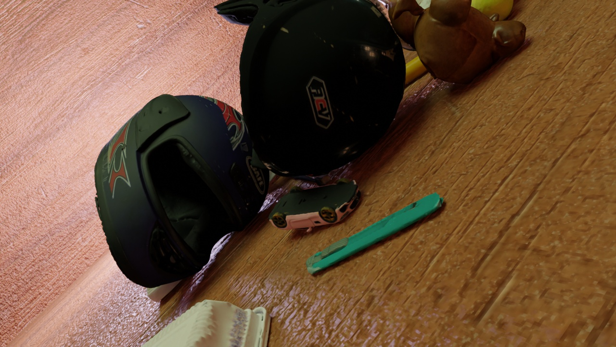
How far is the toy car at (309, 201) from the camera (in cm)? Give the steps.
Edges: (269, 215), (360, 198)
Actual size ~ 10.5 cm
Size in pixels = sqrt((360 - 269)**2 + (215 - 198)**2) = 93 px
Focal length ~ 440 px
Distance from the camera = focal length * actual size / size in pixels = 440 * 10.5 / 93 = 49.7 cm
